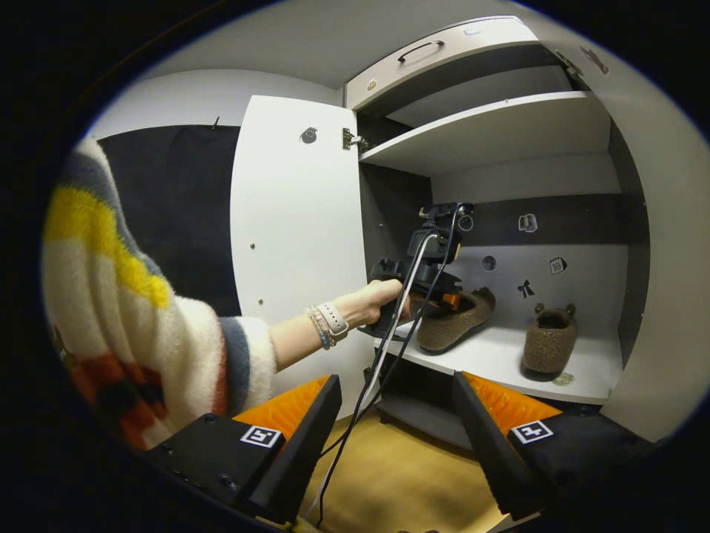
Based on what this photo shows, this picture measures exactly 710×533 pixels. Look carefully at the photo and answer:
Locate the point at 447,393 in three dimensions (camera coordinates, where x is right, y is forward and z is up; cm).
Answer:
(20.9, 46.1, -35.0)

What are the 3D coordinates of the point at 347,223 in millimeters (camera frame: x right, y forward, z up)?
(-17, 460, 97)

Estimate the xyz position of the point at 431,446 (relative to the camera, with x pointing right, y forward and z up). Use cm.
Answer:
(15.9, 38.9, -49.4)

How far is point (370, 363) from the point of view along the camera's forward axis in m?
0.48

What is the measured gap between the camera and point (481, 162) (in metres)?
0.47

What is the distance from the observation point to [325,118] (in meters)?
0.42

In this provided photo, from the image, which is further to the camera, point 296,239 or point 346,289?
point 346,289

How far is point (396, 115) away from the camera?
0.52 metres

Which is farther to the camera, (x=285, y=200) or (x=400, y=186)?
(x=400, y=186)

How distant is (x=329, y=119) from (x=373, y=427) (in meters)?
0.87

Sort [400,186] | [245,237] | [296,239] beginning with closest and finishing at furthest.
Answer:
[245,237], [296,239], [400,186]

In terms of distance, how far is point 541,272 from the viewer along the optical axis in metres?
0.41

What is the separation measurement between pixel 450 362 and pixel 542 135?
51.6cm

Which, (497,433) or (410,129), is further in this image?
(410,129)

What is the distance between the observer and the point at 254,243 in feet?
1.18

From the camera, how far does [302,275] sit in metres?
0.41

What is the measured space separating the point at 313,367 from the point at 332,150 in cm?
48.8

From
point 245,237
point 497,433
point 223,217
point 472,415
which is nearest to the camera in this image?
point 497,433

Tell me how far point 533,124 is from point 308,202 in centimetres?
44.0

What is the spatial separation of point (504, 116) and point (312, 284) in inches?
18.49

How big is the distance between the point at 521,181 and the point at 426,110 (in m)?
0.33

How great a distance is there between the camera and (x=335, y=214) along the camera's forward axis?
44.4cm

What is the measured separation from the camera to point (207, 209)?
84.5 centimetres
